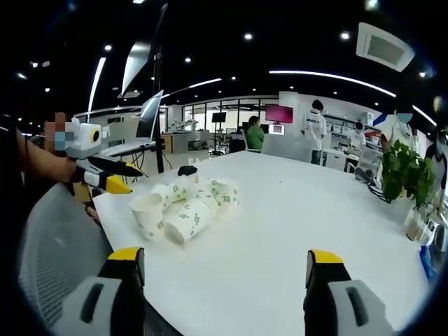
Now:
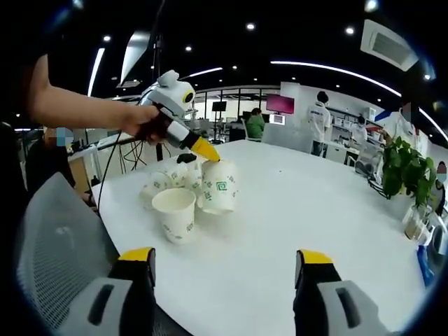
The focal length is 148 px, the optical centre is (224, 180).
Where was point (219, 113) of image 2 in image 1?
[219, 124]
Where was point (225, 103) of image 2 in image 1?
[224, 114]
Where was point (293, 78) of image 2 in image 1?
[291, 87]
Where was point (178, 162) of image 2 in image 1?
[179, 174]
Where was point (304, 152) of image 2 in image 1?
[304, 161]
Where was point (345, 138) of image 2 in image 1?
[344, 144]
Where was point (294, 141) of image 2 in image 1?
[293, 151]
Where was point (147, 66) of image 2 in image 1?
[148, 78]
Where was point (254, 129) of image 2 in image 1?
[253, 141]
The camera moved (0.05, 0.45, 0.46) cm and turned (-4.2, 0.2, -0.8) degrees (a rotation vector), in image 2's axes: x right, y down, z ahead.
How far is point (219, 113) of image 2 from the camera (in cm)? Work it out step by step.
In image 1: (219, 124)
Lens distortion: too large to triangulate
Depth: about 479.0 cm
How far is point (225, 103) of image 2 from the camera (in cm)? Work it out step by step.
In image 1: (224, 114)
Lens distortion: too large to triangulate
Depth: about 405.1 cm
